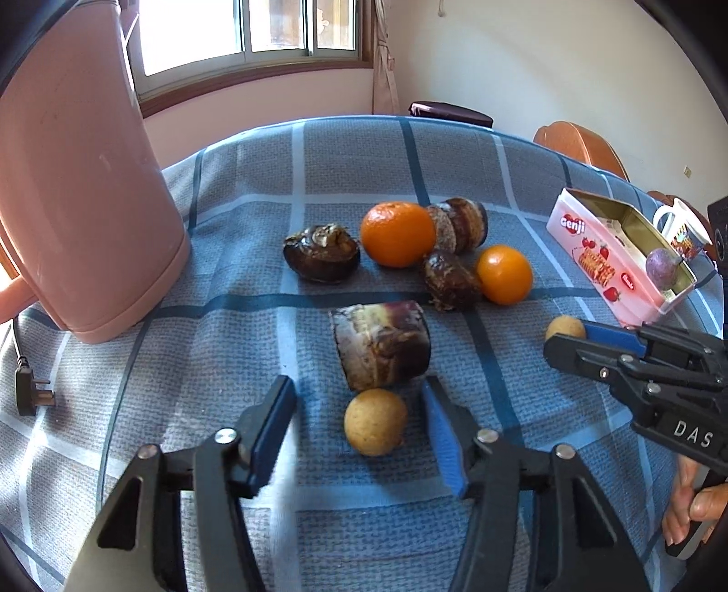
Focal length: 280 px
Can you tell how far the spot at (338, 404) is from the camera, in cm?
11.8
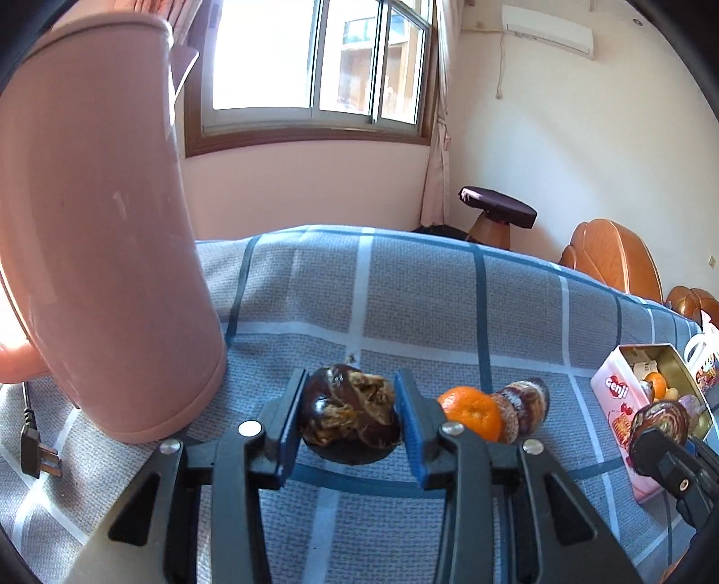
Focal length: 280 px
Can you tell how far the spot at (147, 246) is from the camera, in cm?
10.4
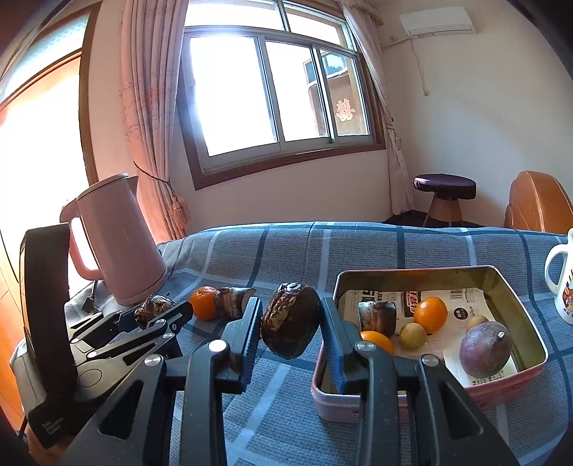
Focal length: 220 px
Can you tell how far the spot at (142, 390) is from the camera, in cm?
4.9
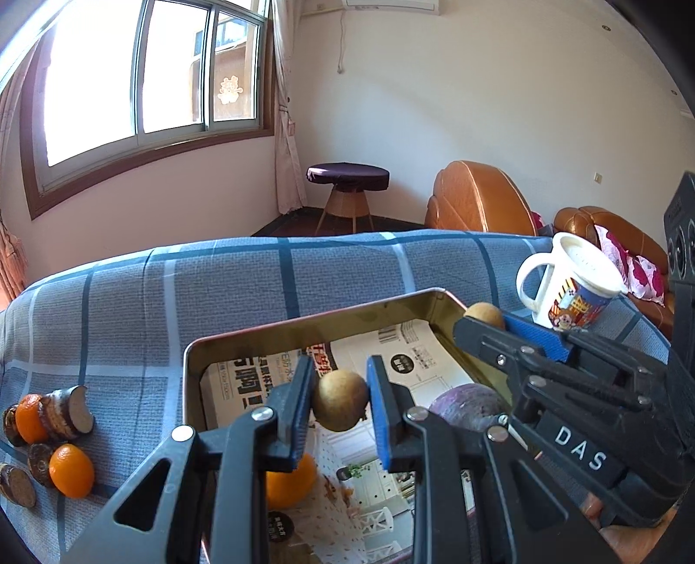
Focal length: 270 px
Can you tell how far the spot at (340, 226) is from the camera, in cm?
199.1
